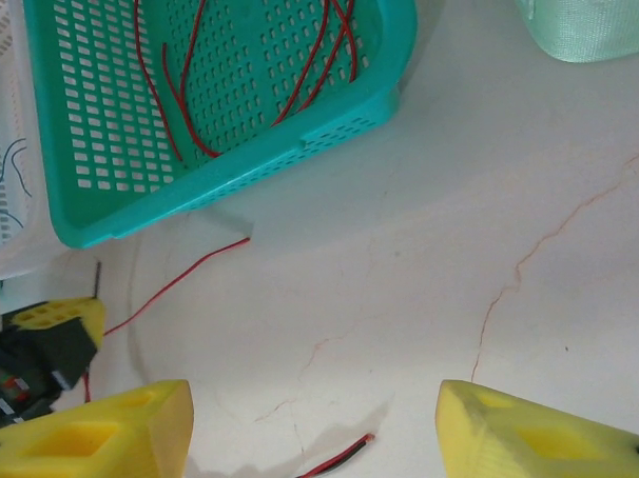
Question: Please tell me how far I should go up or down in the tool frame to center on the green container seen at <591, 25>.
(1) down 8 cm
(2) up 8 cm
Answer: 2

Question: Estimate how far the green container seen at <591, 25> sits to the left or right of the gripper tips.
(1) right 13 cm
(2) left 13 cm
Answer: 1

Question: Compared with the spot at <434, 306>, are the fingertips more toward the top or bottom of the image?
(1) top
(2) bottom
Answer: 2

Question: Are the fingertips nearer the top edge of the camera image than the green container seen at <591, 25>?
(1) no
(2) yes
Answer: 1

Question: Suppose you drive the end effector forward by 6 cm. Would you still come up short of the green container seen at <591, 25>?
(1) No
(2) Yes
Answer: 2

